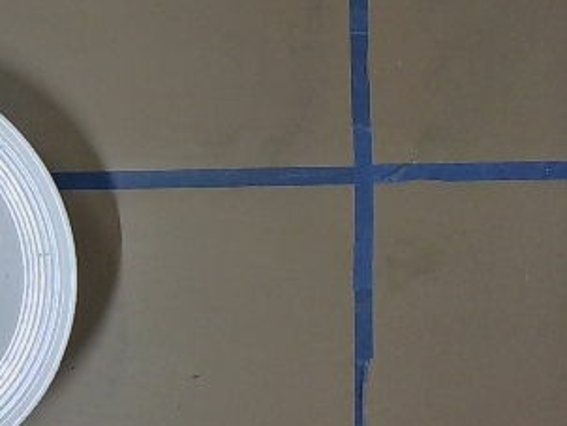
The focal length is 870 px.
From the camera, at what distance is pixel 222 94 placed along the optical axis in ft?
1.54

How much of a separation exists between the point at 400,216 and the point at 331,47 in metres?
0.10

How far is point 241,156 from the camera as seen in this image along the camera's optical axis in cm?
47.6

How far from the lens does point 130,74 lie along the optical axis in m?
0.47

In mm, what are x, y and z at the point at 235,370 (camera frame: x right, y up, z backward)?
(-27, -87, -494)

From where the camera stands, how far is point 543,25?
1.533 ft

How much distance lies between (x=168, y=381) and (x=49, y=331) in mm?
73

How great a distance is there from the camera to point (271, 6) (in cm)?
46.3

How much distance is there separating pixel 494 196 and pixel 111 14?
0.23 m

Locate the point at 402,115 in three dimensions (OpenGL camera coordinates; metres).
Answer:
(0.065, 0.053, -0.474)

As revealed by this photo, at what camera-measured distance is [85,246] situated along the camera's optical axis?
19.01 inches

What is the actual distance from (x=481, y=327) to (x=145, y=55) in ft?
0.78

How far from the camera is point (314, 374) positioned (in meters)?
0.49

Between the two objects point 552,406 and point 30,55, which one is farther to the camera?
point 552,406

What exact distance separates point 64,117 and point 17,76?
0.03m

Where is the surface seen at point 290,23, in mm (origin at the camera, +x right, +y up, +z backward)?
(4, 102, -465)

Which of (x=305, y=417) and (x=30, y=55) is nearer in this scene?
(x=30, y=55)

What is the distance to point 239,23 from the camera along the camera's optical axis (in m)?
0.47

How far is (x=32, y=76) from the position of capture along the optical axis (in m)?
0.47
